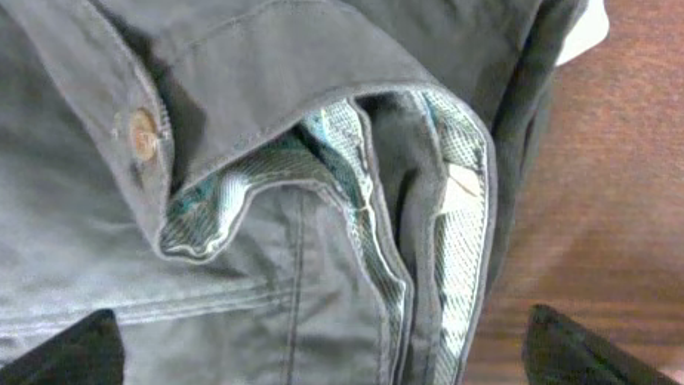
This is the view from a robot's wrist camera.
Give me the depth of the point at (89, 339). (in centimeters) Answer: 8.3 centimeters.
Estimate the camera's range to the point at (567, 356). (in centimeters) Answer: 8.2 centimeters.
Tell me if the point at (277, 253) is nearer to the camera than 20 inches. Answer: Yes.
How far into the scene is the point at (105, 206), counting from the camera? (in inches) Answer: 7.3 inches.
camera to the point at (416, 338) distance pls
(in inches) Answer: 7.2 inches.
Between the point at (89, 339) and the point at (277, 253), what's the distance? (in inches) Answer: 4.2 inches.
